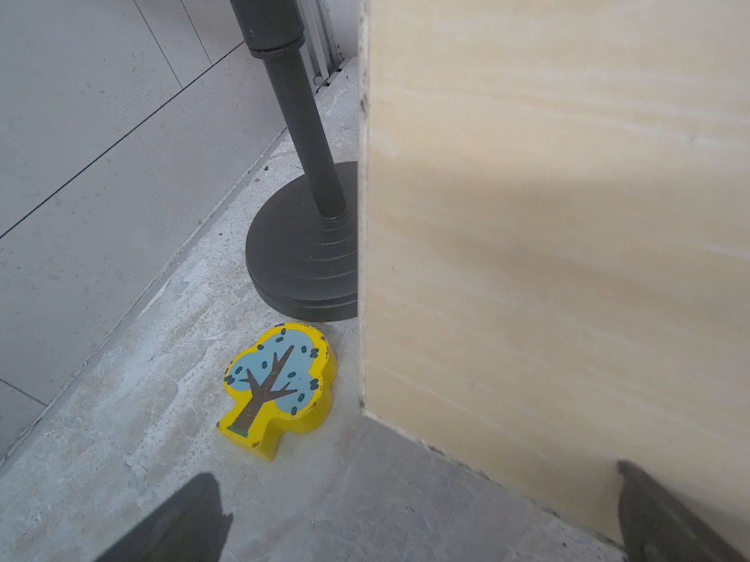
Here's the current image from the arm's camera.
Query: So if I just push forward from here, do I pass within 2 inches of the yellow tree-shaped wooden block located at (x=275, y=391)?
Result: no
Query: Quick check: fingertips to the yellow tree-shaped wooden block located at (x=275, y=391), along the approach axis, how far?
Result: 87 millimetres
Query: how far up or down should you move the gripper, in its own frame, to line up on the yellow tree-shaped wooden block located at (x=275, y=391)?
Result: down 58 millimetres
